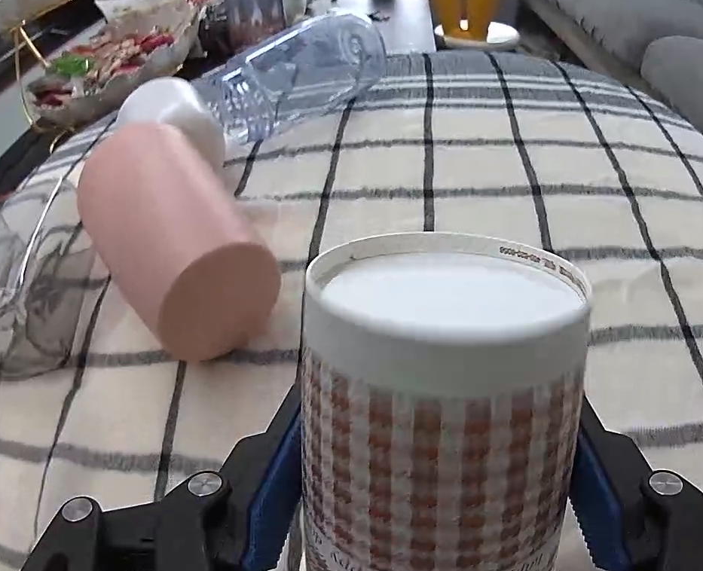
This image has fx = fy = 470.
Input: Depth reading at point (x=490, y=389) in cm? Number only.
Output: 6.7
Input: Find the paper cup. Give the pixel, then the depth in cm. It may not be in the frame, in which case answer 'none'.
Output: (x=439, y=465), 6.9 cm
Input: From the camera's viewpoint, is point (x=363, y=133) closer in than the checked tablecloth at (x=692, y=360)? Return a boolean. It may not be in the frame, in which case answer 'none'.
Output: False
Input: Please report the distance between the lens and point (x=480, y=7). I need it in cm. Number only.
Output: 105.3
